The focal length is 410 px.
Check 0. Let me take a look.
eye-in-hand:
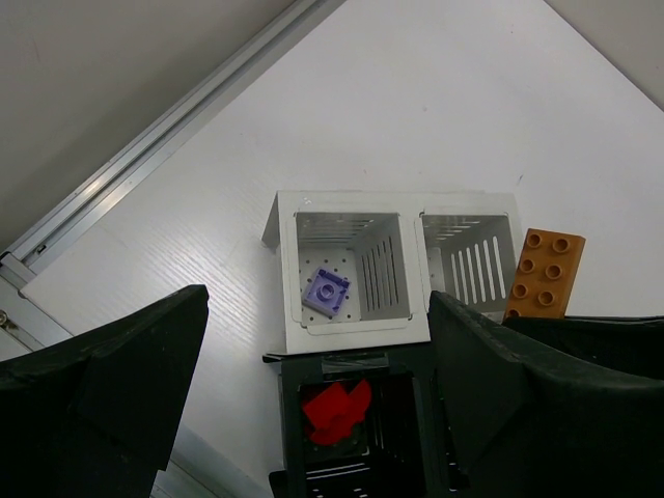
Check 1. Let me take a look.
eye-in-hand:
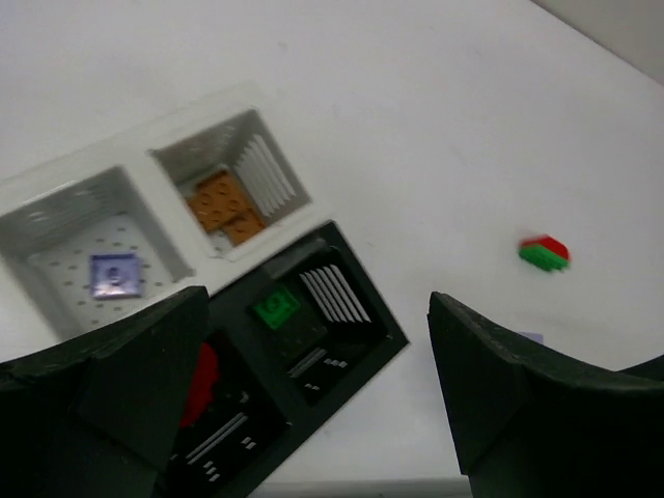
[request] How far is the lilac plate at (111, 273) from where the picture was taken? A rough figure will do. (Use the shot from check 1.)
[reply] It's about 300 mm away.
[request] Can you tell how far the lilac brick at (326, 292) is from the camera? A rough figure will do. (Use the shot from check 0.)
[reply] About 364 mm.
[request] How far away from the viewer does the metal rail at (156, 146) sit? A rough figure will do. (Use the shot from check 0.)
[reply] It's roughly 405 mm from the lens.
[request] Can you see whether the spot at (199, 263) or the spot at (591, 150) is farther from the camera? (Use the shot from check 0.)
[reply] The farther one is the spot at (591, 150).
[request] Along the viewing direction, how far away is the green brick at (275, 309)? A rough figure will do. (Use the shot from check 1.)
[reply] That's 342 mm.
